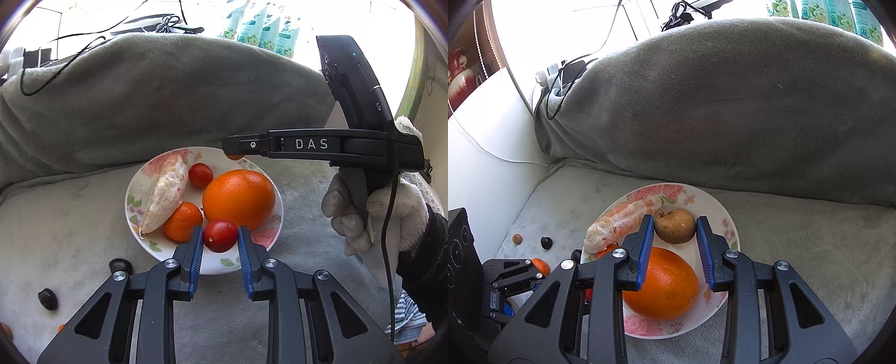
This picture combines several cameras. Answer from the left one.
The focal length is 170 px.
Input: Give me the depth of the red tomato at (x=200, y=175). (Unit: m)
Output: approx. 0.22 m
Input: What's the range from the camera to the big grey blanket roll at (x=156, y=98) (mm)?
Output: approx. 190 mm
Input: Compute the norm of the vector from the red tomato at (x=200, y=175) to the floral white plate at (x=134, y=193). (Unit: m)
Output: approx. 0.08 m
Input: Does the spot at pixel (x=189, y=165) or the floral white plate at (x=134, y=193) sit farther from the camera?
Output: the spot at pixel (x=189, y=165)
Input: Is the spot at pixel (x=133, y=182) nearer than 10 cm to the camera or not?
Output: no
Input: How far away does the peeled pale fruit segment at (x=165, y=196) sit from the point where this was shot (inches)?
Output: approx. 6 in
